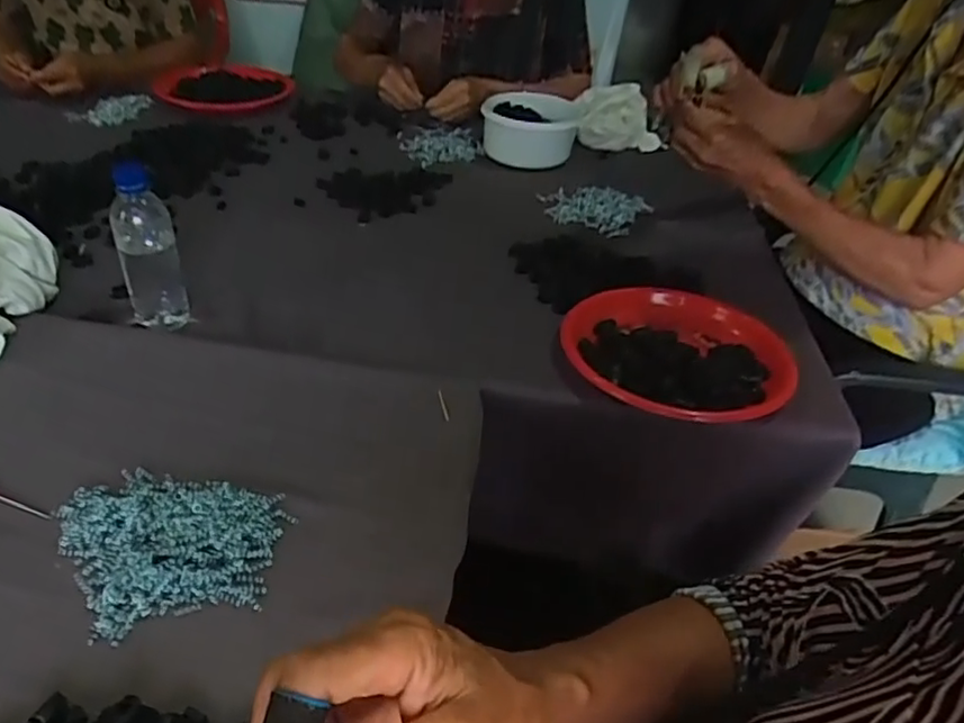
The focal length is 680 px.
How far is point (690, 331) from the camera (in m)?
0.68
